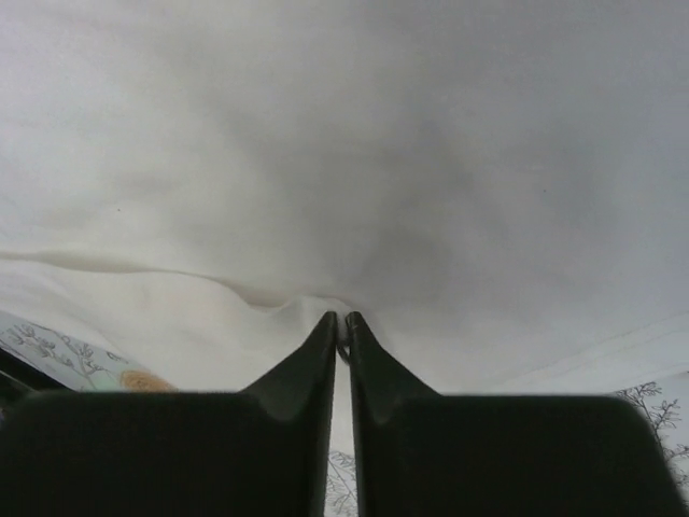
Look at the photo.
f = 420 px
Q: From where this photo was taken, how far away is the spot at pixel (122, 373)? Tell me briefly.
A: The estimated depth of the spot at pixel (122, 373) from the camera is 24.0 centimetres.
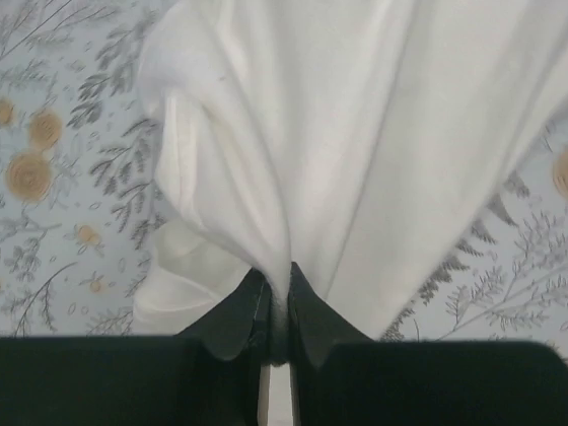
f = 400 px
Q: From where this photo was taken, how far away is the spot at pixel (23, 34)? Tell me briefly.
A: The estimated depth of the spot at pixel (23, 34) from the camera is 30.9 centimetres.
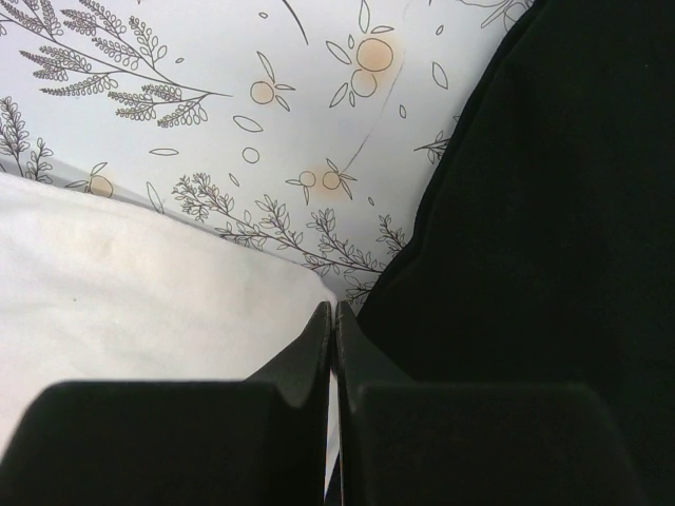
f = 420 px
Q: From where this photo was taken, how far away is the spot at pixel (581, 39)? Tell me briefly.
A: The estimated depth of the spot at pixel (581, 39) from the camera is 12.6 centimetres.
